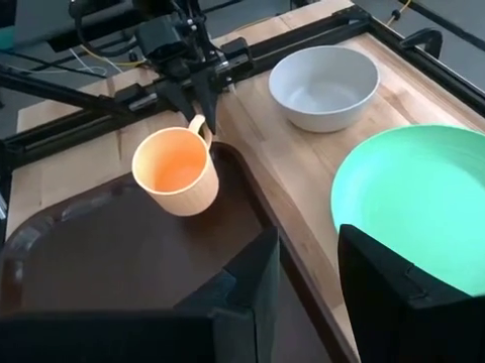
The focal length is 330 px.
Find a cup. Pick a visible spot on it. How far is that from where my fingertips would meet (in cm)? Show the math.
Where the fingertips would meet: pixel (306, 238), depth ~ 10.9 cm
Cup: pixel (174, 170), depth ~ 42.4 cm
Ahead = object depth - fingertip depth = 42.4 - 10.9 = 31.5 cm
Right of the fingertips ~ -14.1 cm
Down from the fingertips ~ -3.4 cm
Distance = sqrt(ahead**2 + right**2 + down**2) = sqrt(31.5**2 + (-14.1)**2 + (-3.4)**2) = 34.7 cm
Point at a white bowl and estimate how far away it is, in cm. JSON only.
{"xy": [324, 79], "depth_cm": 57.9}
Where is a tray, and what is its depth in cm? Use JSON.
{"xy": [102, 253], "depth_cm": 44.0}
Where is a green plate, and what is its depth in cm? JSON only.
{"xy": [439, 190], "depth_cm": 42.2}
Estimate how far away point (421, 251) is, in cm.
37.7
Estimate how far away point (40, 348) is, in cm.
3.5
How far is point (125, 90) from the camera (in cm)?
42.3
